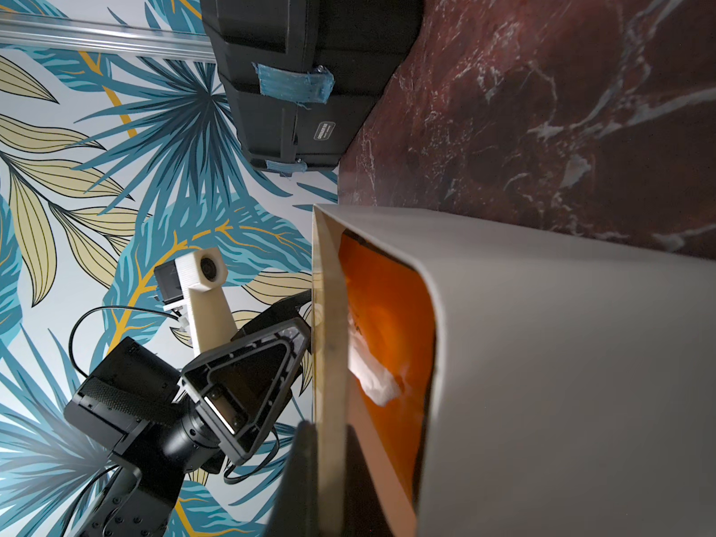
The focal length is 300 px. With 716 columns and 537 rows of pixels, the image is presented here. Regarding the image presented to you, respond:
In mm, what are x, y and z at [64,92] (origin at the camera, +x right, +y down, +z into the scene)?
(-562, -313, 523)

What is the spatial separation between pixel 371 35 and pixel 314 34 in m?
0.053

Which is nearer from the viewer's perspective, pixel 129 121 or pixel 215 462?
pixel 215 462

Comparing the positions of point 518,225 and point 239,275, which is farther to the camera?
point 239,275

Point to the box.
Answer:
(563,372)

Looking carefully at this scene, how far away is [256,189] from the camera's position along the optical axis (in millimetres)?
623

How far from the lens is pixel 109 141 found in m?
0.545

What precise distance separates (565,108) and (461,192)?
0.078 m

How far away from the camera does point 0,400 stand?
0.496m

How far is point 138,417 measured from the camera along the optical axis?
23.2 centimetres

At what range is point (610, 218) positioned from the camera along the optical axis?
12.4cm

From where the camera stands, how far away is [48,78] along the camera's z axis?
0.516 m

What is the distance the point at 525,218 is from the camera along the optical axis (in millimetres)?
162

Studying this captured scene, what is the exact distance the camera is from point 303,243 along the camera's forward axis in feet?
2.135

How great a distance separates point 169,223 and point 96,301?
192mm

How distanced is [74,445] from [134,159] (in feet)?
1.721

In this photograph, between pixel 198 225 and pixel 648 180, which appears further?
pixel 198 225

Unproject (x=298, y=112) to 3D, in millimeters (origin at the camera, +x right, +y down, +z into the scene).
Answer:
(-73, -174, 354)
